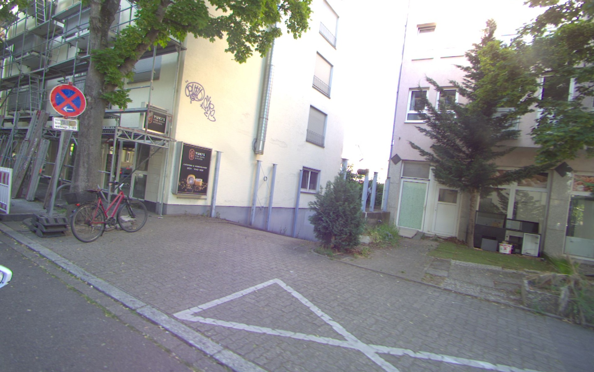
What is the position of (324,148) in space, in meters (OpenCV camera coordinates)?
(1.52, -2.52, 17.62)

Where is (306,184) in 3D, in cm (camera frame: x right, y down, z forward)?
(46, -52, 1676)

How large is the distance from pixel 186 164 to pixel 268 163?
14.6 feet

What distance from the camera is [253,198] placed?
1273 cm

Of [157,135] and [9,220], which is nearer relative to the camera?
[9,220]

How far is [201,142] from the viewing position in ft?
34.5

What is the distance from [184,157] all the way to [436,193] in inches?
399

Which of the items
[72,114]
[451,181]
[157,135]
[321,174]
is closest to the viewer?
[72,114]

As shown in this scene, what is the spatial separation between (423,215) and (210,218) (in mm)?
8893

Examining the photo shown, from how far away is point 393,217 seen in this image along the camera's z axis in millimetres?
13585

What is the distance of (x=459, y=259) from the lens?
8252mm

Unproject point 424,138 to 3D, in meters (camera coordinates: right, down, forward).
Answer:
(5.43, -2.30, 13.12)

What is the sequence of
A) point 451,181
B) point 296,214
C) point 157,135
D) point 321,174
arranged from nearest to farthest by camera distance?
point 157,135 → point 451,181 → point 296,214 → point 321,174

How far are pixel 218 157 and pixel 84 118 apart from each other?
15.3ft

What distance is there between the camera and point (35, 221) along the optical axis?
19.6ft

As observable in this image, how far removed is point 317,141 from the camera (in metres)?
17.1

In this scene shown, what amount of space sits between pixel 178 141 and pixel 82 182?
11.0ft

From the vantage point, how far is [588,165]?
10.6 meters

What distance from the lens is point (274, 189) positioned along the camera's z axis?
46.2 feet

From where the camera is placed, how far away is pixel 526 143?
1061 cm

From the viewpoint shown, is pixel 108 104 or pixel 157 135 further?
pixel 157 135

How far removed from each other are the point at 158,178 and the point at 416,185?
34.1ft

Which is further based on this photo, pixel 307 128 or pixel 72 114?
pixel 307 128
